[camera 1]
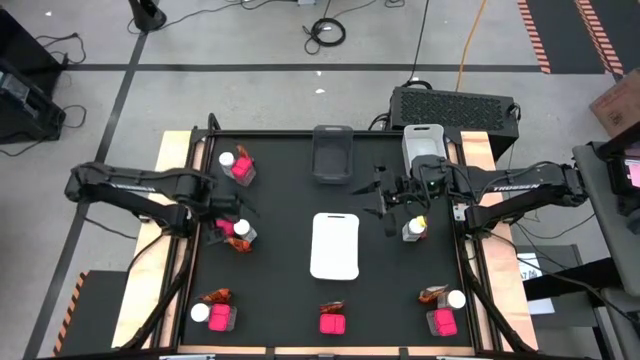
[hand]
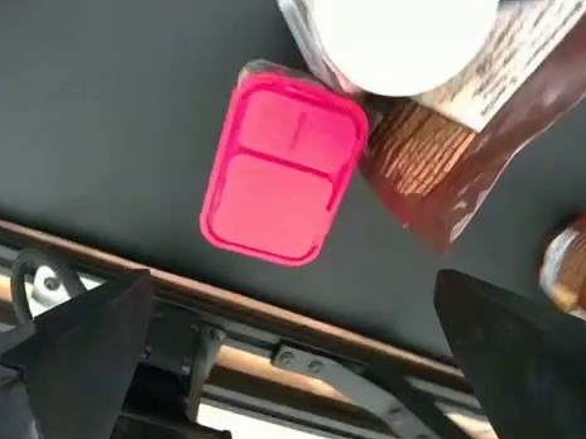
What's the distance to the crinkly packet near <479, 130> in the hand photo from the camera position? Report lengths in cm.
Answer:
11.5 cm
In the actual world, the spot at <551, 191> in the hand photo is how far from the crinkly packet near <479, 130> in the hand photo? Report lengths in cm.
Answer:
16.8 cm
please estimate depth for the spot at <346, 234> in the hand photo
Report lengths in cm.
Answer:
24.8 cm
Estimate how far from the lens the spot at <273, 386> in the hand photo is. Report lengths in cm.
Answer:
27.6 cm
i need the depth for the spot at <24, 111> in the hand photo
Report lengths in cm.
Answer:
19.9 cm
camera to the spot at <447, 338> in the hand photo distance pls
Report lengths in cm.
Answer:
10.3 cm
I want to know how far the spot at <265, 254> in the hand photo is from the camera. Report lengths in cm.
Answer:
15.7 cm
